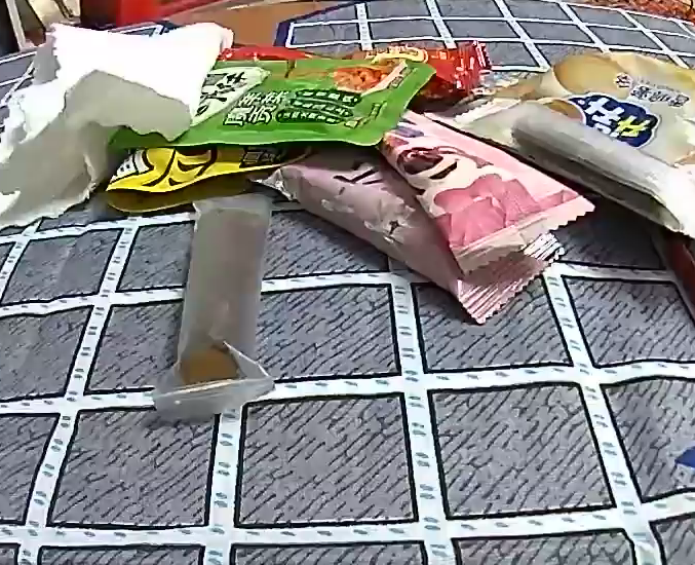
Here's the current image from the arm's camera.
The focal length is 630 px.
Q1. Tell me how far it is between the white packet near x=650, y=137 and the point at x=371, y=128.
A1. 3.3 inches

Q2. Pick the farther one: the yellow packet near x=172, y=173 or the grey checked tablecloth near x=342, y=476.
A2. The yellow packet

Q3. Please tell me the depth of the white packet near x=650, y=137 as seen from the camera.
A3. 6.9 inches

Q4. Could you check if the point at x=408, y=206 is closer to the camera than 10 inches? (yes/no)
A4. Yes

Q5. Give me the depth of the green packet near x=300, y=109.
A5. 7.9 inches

Q6. From where this photo was taken, how far away is the point at x=255, y=258?
A6. 6.4 inches

Q7. I want to know how far the point at x=474, y=422 is from the camera.
A7. 4.8 inches

Q8. 4 inches: is the point at x=151, y=221 farther than that from the camera? (yes/no)
A8. Yes

